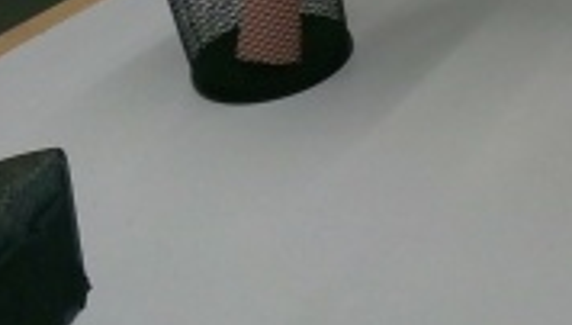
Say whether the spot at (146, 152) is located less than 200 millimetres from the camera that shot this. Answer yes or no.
no
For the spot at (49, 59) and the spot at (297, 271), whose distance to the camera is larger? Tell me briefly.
I think the spot at (49, 59).
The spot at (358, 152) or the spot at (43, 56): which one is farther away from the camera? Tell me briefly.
The spot at (43, 56) is further away.
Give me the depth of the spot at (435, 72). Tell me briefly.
316 millimetres, roughly.
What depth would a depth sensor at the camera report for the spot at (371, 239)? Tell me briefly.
Around 234 millimetres.
